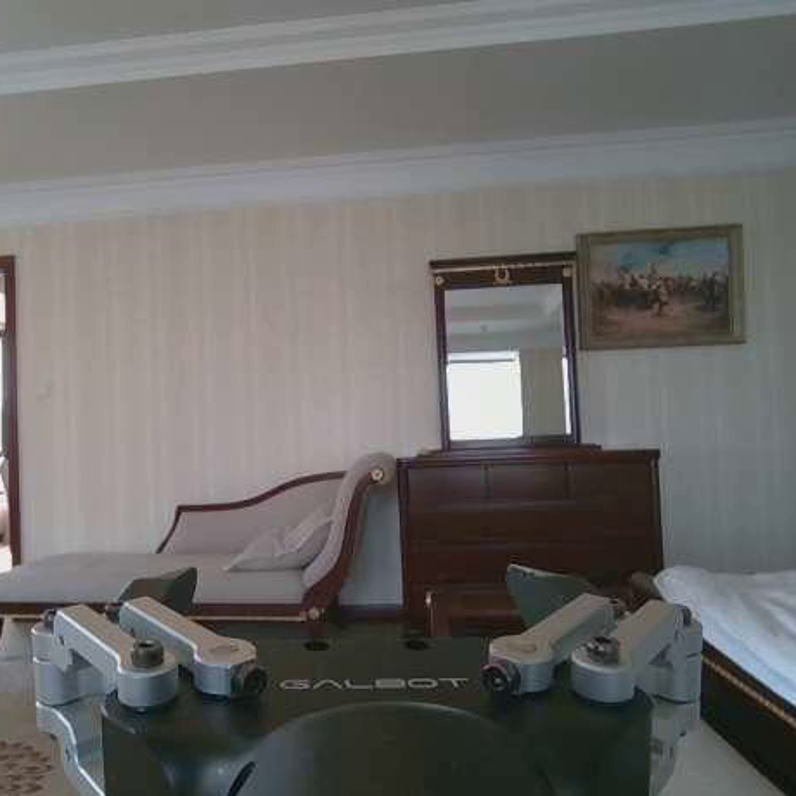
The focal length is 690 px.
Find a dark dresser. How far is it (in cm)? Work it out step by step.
Position in the image: (532, 528)
Edges: (402, 541), (659, 526)
Span in the image = sqrt((659 - 402)^2 + (541 - 526)^2) = 257 px
Actual span ≈ 111.9 cm
Depth = focal length * actual span / span in the image = 690 * 111.9 / 257 = 300.4 cm
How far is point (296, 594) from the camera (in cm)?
285.8
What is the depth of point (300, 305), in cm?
362.0
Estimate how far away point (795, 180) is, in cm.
338.2
